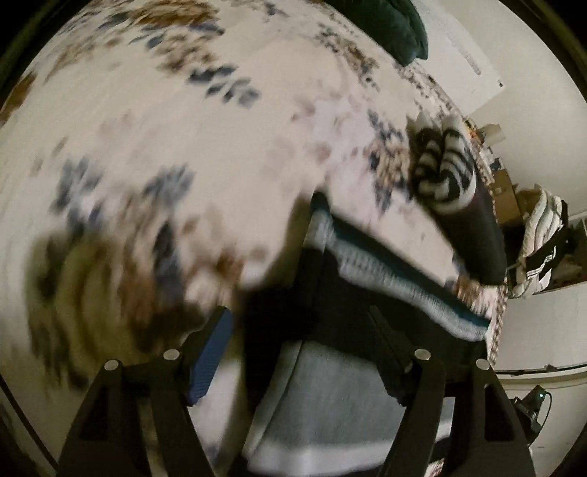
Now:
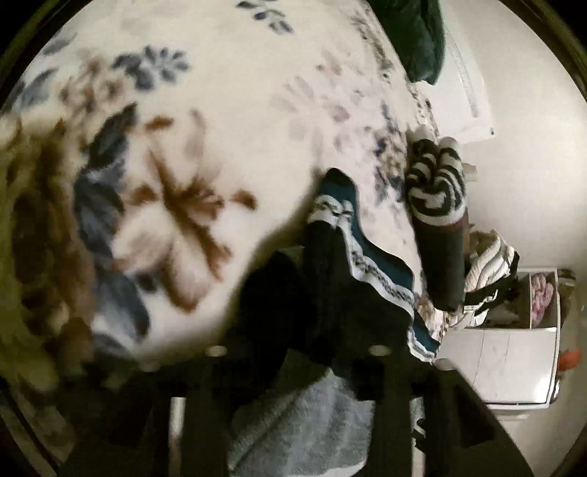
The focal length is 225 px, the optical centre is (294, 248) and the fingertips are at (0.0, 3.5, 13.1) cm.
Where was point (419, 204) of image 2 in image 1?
[430, 196]
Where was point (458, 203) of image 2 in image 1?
[466, 185]
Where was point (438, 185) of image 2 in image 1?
[441, 174]
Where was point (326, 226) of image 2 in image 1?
[316, 256]
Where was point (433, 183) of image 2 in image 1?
[438, 171]
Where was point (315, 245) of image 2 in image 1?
[309, 274]
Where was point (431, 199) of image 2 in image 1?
[438, 189]
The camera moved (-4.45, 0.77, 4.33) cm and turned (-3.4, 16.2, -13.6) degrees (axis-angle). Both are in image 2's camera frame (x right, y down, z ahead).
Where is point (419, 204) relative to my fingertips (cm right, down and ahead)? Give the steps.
Match in image 1: (430, 196)
Lens distortion: too large to triangulate
Estimated depth ≈ 26.1 cm
Right of the camera ≈ 16.5 cm
Down from the camera ≈ -5.9 cm
Offset = (right, down, depth) - fingertips = (16.5, -5.9, 26.1) - (0.0, 3.5, 13.1) = (16.5, -9.4, 13.0) cm
Is that point where the fingertips would close? no
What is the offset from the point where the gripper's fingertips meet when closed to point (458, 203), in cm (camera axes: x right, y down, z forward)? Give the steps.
Match in image 1: (466, 185)
Lens distortion: too large to triangulate
Estimated depth ≈ 24.1 cm
Right of the camera ≈ 22.1 cm
Down from the camera ≈ -6.0 cm
Offset = (right, down, depth) - fingertips = (22.1, -6.0, 24.1) - (0.0, 3.5, 13.1) = (22.1, -9.5, 11.0) cm
Is that point where the fingertips would close? no
